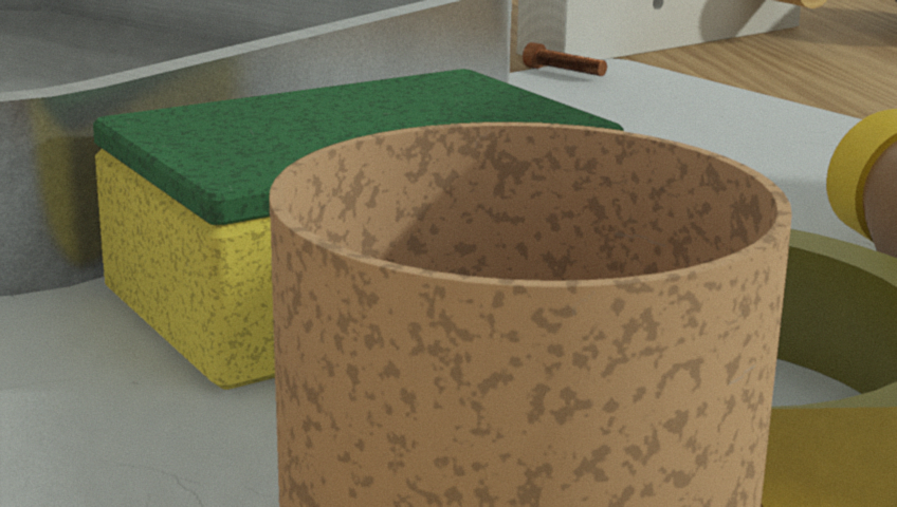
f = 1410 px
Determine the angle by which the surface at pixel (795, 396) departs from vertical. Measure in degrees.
90

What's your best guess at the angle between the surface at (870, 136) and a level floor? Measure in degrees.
41

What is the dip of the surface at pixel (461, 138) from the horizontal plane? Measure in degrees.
90

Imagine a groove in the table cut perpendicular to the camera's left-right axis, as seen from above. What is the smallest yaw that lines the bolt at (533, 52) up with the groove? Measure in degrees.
50

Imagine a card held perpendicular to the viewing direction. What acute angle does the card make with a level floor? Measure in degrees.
69

